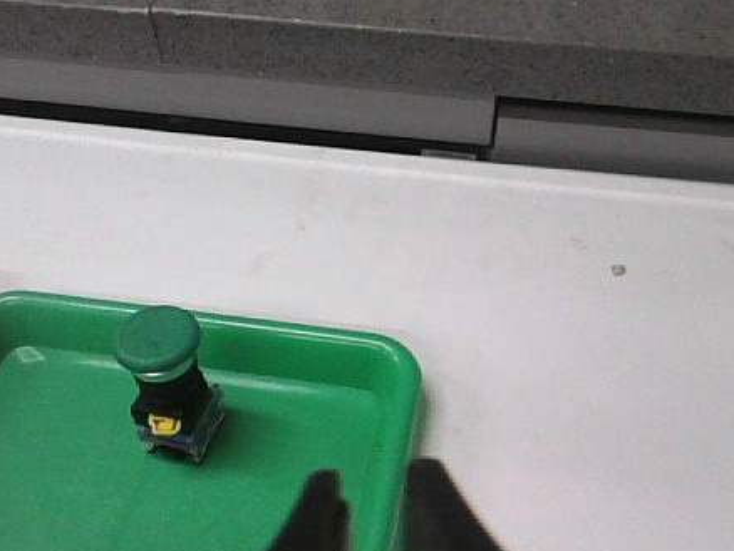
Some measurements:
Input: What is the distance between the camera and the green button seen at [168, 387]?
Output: approximately 371 mm
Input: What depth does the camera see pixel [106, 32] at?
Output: approximately 549 mm
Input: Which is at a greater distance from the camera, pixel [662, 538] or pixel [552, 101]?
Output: pixel [552, 101]
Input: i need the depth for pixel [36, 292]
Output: approximately 460 mm
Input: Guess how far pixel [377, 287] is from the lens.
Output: approximately 491 mm
